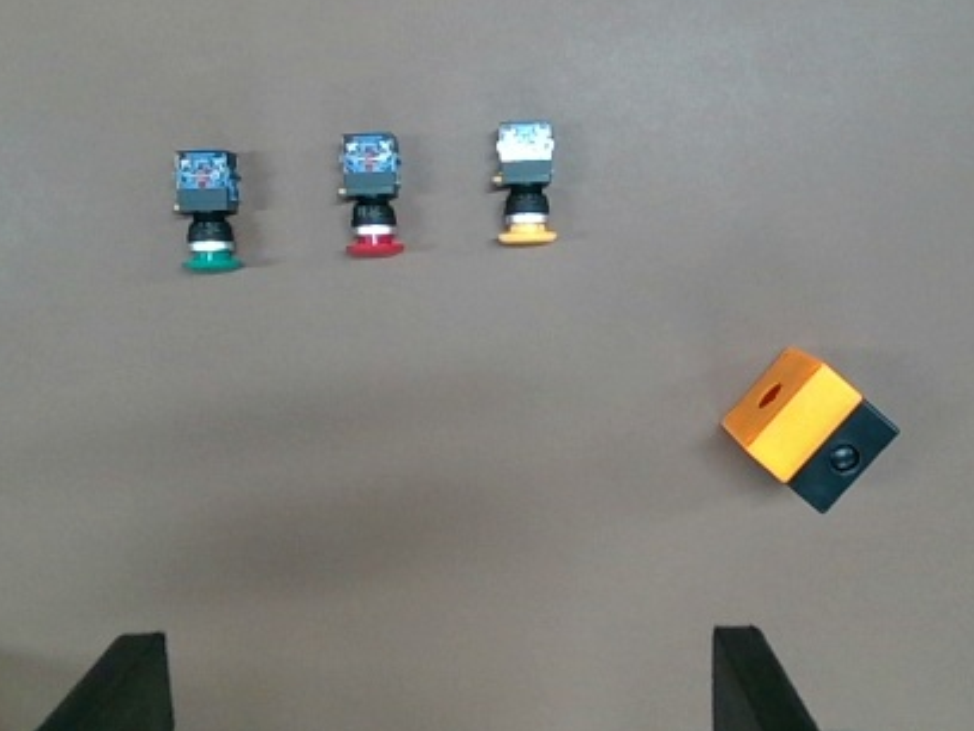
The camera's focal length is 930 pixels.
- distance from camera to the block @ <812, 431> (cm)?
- ~56.5 cm.
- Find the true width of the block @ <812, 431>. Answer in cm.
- ~8.9 cm.
